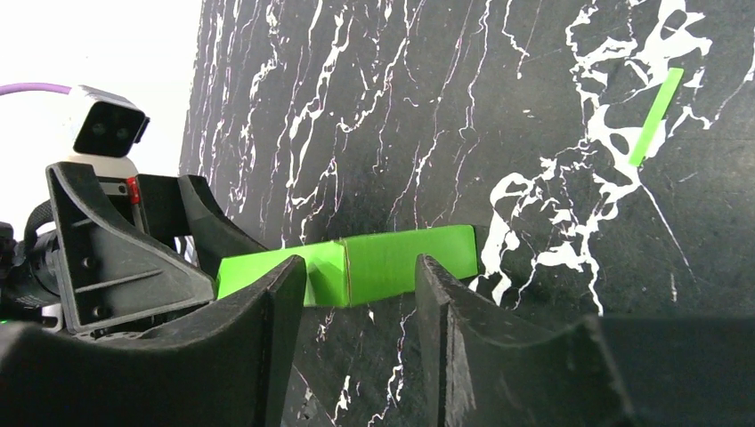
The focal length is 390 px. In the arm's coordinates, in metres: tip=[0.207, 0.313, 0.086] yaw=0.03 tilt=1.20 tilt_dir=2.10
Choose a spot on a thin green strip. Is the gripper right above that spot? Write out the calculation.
Thin green strip: pixel (669, 84)
Where the gripper would land: (357, 263)
Offset right in the picture: about 0.087 m
Offset up in the picture: about 0.062 m
Picture right, in the arm's axes = (cos(yaw), sin(yaw)) = (cos(0.03), sin(0.03)) = (1.000, 0.030)
Picture up, in the arm's axes = (-sin(yaw), cos(yaw)) = (-0.030, 1.000)
Move = offset right * picture right + offset up * picture up = 0.087 * (1.000, 0.030) + 0.062 * (-0.030, 1.000) = (0.085, 0.065) m
Goal = tip + move = (0.207, 0.313) + (0.085, 0.065) = (0.292, 0.378) m
Length of the move = sqrt(0.085^2 + 0.065^2) = 0.107 m
Lined up (within 0.02 m)? 0.107 >= 0.02, so no
